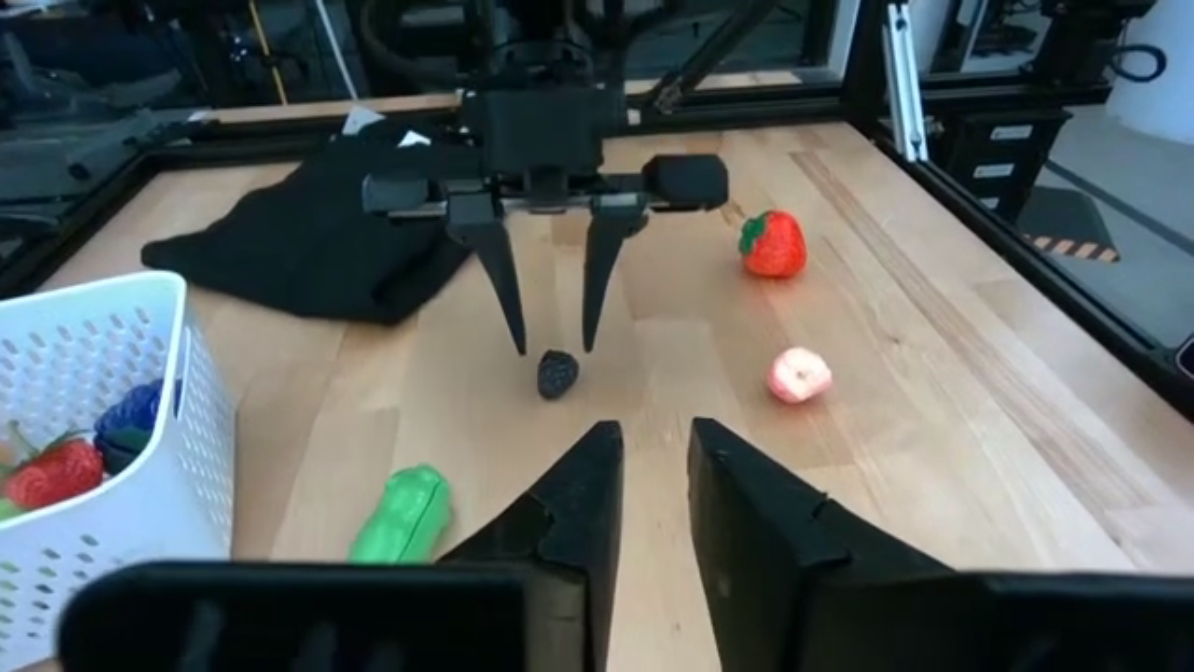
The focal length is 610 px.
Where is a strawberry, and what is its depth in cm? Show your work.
Pixel: (773, 251)
Edge pixels: (739, 244), (805, 244)
Apparent size = 805 - 739 = 66 px
True size ≈ 4.4 cm
Distance from the camera = focal length · true size / apparent size = 610 · 4.4 / 66 = 40.7 cm
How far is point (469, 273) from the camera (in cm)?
44.1
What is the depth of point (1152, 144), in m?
2.556
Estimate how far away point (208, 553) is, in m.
0.251
